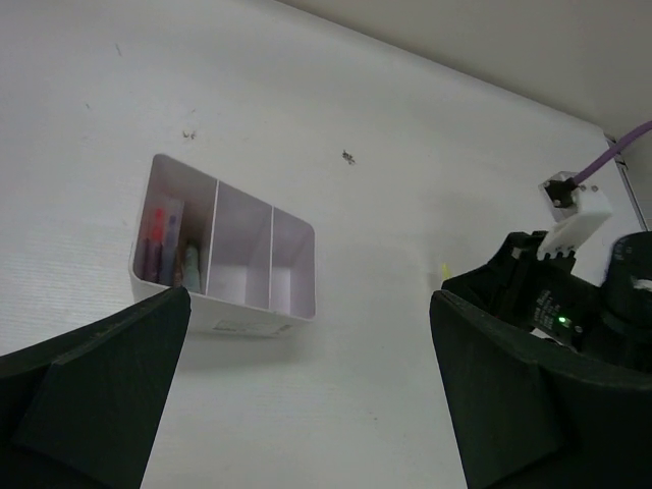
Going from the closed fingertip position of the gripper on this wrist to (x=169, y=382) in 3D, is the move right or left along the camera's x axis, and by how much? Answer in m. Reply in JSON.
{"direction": "left", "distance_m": 0.045}

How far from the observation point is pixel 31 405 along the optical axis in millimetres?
70

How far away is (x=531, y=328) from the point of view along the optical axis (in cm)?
36.3

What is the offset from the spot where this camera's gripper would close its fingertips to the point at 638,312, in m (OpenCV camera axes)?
(0.210, 0.023, 0.104)

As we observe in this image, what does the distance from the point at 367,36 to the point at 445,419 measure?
1.877ft

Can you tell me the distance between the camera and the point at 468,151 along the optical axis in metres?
0.617

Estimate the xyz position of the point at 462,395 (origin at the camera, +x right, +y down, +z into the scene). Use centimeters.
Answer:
(4.1, 4.2, 11.5)

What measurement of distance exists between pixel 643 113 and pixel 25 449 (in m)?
1.091

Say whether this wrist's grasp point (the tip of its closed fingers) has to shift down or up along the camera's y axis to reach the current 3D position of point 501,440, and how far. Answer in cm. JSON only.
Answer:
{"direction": "down", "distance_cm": 2.6}

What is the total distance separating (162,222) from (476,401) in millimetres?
256

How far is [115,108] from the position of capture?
41.4 cm

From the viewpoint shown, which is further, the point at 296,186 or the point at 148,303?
the point at 296,186

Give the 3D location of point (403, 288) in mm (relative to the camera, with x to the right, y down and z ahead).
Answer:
(96, 44, 467)

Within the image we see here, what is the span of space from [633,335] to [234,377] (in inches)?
12.12

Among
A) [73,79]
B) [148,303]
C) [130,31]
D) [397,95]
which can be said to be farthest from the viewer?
[397,95]

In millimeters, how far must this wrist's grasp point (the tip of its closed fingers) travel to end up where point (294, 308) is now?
240

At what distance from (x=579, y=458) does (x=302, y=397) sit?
0.331 m

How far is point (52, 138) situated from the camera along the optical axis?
0.377 meters

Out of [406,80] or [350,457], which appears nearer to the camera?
[350,457]

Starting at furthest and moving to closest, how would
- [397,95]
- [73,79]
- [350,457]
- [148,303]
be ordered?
[397,95] > [73,79] > [350,457] > [148,303]

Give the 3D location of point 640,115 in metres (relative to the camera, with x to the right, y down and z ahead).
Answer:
(0.670, -0.284, 0.827)

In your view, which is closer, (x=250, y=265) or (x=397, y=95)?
(x=250, y=265)

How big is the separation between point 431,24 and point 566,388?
2.315 feet

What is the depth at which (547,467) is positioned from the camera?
0.073 metres

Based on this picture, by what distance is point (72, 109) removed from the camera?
15.57 inches

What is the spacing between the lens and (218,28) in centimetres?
51.5

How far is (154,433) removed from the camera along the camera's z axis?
0.121 meters
